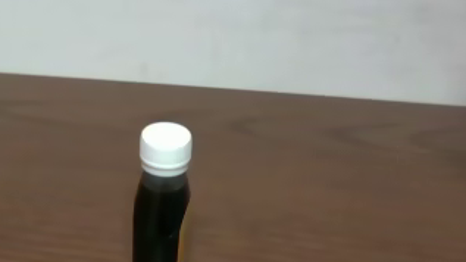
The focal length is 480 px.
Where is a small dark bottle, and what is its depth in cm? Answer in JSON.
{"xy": [162, 199], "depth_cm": 28.0}
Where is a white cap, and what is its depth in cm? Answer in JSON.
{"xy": [165, 137], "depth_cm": 27.0}
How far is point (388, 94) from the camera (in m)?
0.62
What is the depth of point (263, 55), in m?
0.60
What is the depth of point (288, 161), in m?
0.48
